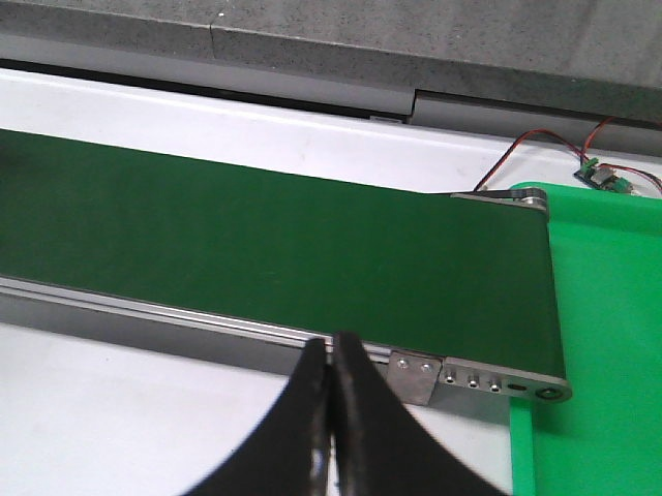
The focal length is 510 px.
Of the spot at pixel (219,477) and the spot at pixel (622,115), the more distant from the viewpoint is the spot at pixel (622,115).
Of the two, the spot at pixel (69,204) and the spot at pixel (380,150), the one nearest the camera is the spot at pixel (69,204).
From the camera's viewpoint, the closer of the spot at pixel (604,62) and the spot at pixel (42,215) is the spot at pixel (42,215).
